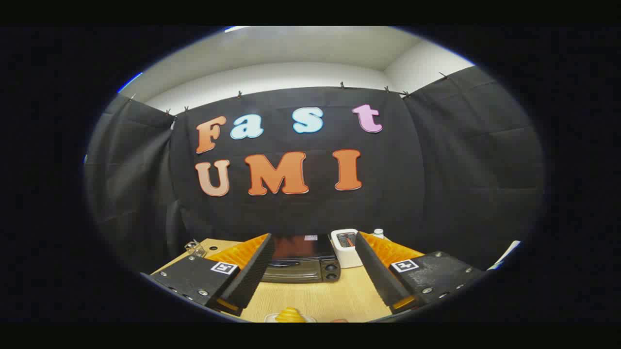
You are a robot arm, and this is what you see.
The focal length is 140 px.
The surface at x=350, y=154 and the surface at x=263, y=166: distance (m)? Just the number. 0.575
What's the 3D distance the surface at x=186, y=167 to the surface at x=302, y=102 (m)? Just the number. 1.136
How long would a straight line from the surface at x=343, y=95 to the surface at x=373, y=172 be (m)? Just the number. 0.611
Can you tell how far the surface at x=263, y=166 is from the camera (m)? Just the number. 0.901
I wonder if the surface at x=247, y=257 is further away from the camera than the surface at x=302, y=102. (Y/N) N
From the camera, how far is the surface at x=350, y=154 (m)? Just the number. 0.797
